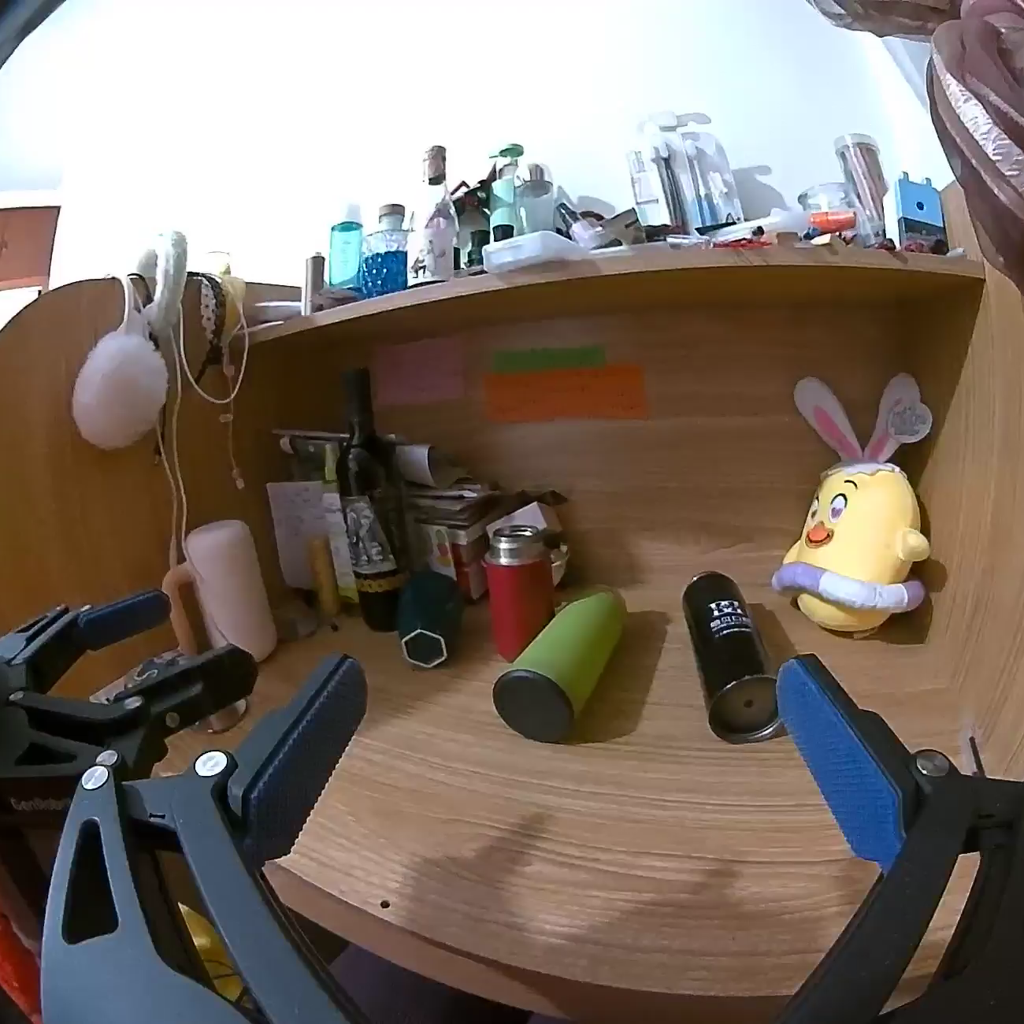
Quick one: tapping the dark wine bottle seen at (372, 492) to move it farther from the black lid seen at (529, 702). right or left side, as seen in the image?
Right.

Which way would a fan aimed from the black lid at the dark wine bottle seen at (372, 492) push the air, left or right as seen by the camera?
Left.

